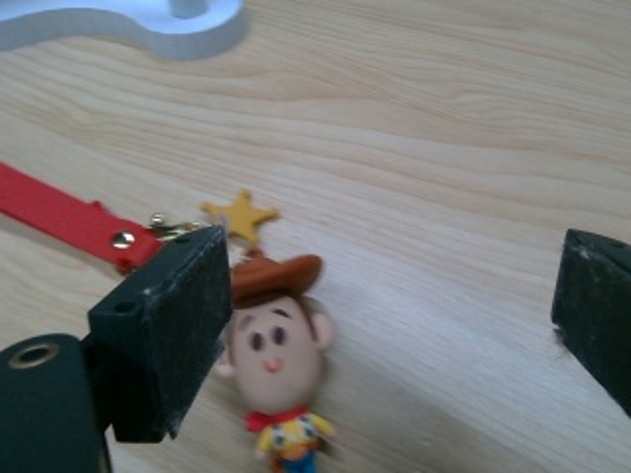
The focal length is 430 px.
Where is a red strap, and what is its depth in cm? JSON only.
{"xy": [4, 192], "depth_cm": 16.9}
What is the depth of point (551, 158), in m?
0.19
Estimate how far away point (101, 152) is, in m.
0.19
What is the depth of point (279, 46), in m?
0.23
